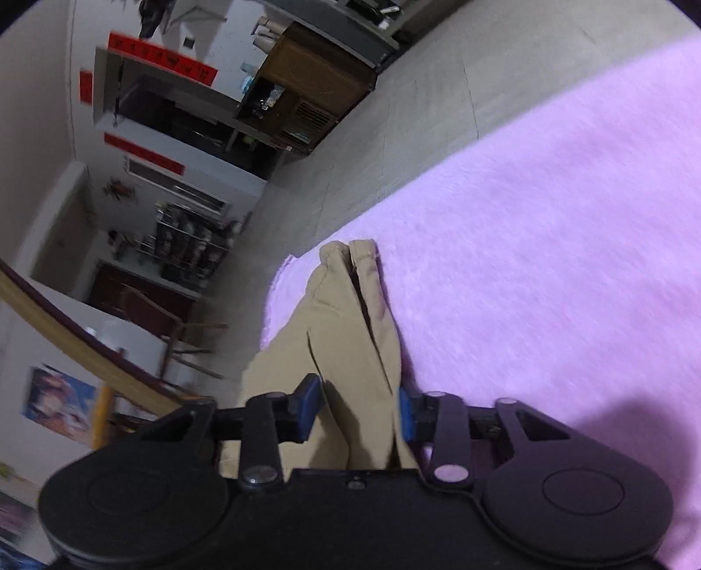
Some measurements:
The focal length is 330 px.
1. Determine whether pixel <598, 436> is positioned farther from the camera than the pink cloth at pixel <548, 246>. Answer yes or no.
No
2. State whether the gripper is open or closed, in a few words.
open, around the beige fabric
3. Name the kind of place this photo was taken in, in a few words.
inside a home
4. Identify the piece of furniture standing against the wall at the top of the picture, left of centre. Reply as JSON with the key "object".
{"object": "brown wooden cabinet"}
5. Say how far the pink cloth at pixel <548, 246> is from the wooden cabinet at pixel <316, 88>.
2.02 metres
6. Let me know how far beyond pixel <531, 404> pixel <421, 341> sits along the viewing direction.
0.06 metres
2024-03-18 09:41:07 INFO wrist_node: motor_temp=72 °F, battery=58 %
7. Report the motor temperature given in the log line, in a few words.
72 °F
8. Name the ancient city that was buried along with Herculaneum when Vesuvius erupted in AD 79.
Pompeii
